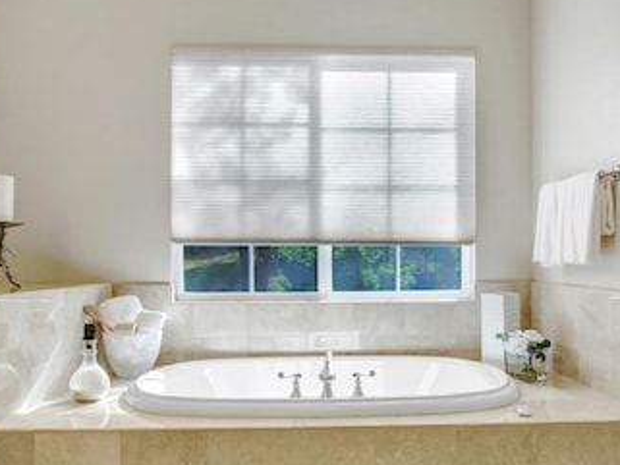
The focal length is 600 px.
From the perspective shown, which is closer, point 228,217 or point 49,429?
point 49,429

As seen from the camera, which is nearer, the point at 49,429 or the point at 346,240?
the point at 49,429

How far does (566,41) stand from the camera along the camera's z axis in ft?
9.20

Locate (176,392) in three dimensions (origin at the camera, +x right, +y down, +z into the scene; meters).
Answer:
(-0.59, 0.72, 2.68)

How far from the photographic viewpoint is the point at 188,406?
2171 mm

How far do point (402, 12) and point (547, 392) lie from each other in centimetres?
206

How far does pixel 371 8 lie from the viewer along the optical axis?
321cm

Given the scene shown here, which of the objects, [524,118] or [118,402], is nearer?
[118,402]

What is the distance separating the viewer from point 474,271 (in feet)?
10.5

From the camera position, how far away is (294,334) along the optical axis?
3129 millimetres

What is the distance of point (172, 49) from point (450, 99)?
1.49m

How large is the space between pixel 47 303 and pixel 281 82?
1.59 metres

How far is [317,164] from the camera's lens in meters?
3.19

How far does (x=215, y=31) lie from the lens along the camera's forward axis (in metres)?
3.23

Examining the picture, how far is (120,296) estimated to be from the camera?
10.4ft

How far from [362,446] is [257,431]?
36 centimetres

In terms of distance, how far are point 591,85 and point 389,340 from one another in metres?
1.56

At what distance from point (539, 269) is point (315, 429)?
1.67m

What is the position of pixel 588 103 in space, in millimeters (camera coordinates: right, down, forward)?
(1228, -568, 2588)

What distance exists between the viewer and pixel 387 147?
10.5ft

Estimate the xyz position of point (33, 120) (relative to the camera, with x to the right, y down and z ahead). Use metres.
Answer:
(-1.44, -0.58, 3.25)
